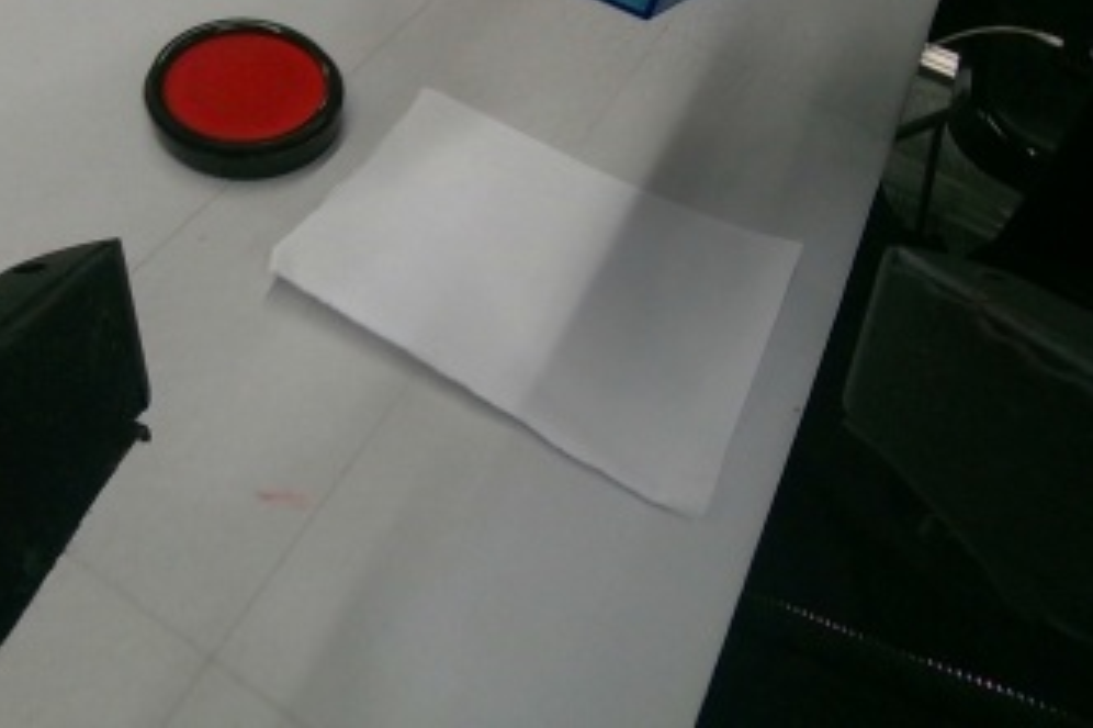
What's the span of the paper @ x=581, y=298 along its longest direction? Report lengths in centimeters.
15.0

